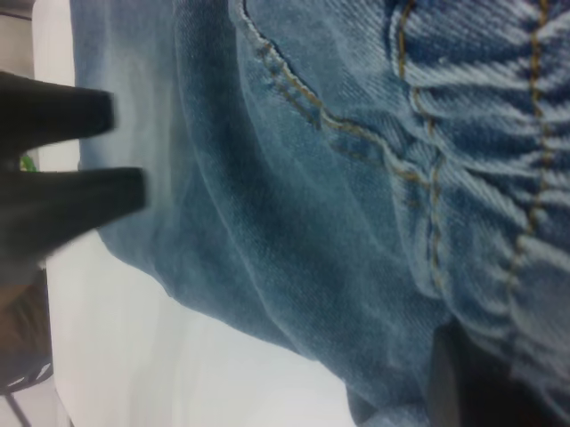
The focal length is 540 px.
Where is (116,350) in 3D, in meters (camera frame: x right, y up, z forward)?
(-0.167, -0.135, 0.555)

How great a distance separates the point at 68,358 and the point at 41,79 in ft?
1.347

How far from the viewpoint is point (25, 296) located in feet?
6.630

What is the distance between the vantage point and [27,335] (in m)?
2.103

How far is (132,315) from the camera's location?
499 mm

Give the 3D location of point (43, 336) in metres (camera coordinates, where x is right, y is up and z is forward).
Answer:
(-0.919, -0.458, 2.123)

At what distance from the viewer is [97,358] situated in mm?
628

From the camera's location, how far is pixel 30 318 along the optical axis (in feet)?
6.793

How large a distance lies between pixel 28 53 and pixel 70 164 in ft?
1.219

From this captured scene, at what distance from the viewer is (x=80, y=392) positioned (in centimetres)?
72.8

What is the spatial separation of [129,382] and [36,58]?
1.850ft

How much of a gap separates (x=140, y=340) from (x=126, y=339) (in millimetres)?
46

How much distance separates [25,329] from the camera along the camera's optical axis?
6.850 ft

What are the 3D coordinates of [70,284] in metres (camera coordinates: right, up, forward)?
(-0.276, -0.086, 0.721)

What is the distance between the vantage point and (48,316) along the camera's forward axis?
6.839 feet

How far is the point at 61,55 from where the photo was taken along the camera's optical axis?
69.2cm
